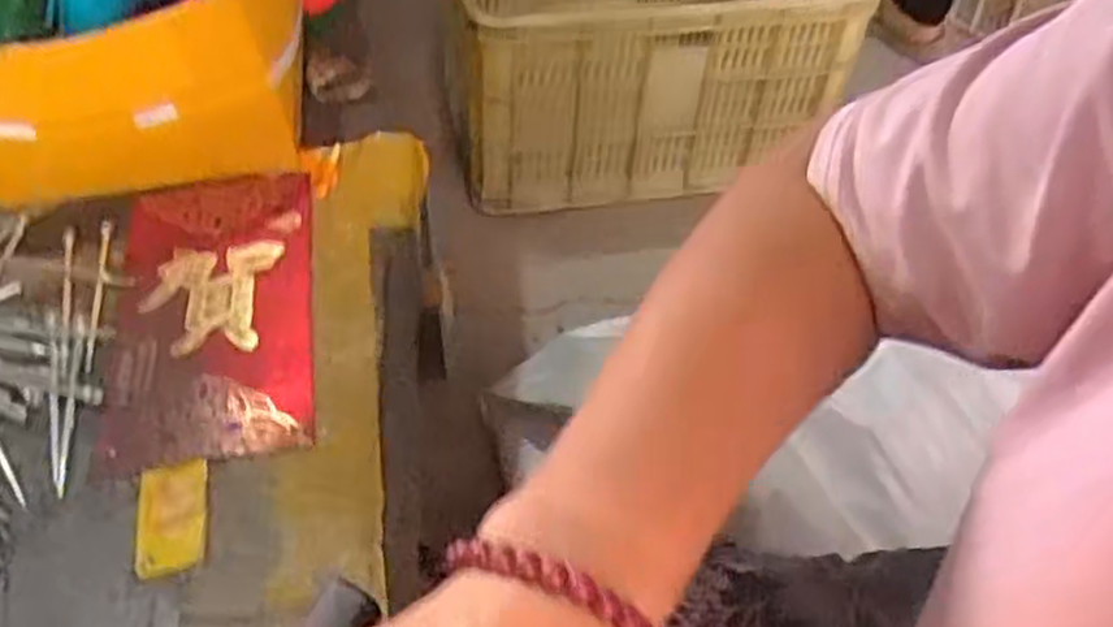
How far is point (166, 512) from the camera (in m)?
0.352
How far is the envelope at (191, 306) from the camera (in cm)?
42.6
